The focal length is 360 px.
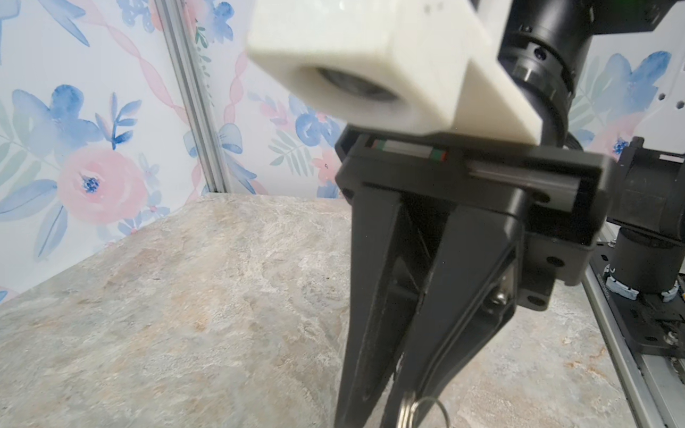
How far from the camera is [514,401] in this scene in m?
0.263

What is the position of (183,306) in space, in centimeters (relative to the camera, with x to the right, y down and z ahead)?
(-18.6, 10.7, 45.1)

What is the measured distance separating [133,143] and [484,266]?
2.468 ft

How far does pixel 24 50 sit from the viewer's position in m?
0.576

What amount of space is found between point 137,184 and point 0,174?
195 mm

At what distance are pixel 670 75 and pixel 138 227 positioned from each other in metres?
0.804

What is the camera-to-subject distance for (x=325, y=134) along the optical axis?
767 mm

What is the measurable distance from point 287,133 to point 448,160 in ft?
2.316

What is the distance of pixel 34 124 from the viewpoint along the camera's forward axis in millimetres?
583

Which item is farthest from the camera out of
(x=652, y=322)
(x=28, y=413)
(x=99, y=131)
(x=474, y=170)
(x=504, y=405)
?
(x=99, y=131)

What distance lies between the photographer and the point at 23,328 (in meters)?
0.450

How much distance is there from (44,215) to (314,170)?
439 millimetres

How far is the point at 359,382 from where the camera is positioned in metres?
0.113

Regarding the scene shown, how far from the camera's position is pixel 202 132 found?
841 mm

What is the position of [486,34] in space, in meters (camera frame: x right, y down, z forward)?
(0.029, -0.032, 0.070)

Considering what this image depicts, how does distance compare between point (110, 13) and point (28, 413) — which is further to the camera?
point (110, 13)

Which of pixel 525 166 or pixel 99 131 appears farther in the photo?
pixel 99 131

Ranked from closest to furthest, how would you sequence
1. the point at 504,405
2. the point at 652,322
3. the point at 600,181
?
the point at 600,181 → the point at 504,405 → the point at 652,322

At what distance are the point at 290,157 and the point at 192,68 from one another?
244mm

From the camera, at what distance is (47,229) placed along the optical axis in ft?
1.931

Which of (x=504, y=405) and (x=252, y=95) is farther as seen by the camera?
(x=252, y=95)

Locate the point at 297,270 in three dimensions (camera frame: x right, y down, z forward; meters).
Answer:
(-0.058, 0.074, 0.495)

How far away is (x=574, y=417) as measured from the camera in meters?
0.243
